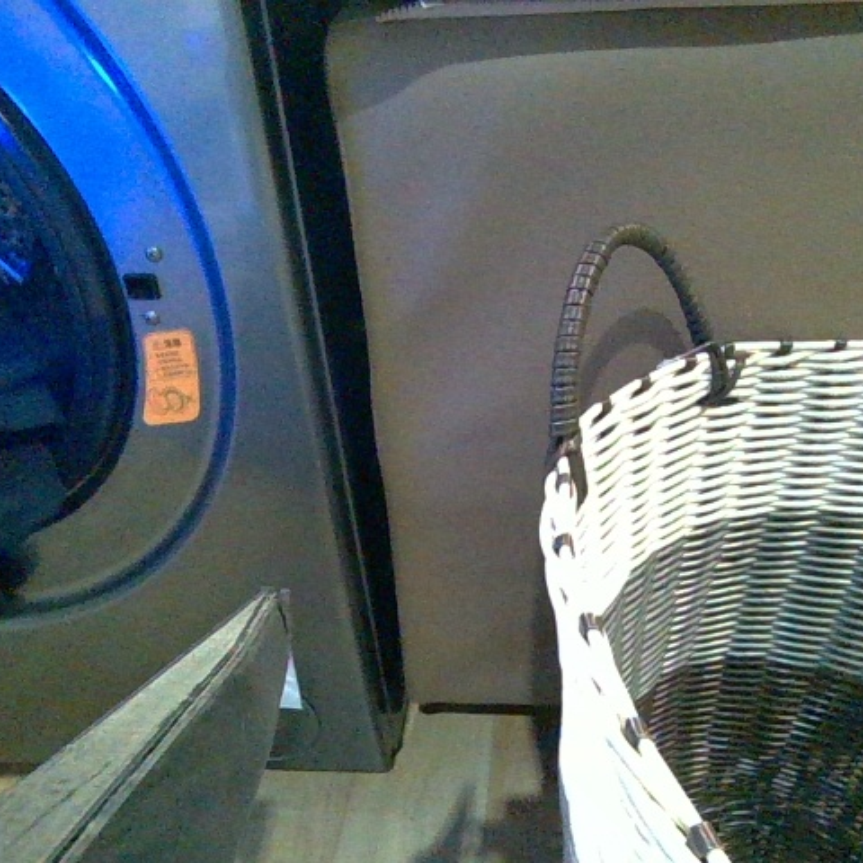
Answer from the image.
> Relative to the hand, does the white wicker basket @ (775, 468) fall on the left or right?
right
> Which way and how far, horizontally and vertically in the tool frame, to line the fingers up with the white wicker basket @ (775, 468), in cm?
right 16.2, down 17.3
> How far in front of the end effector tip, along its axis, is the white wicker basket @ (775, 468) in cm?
30.9
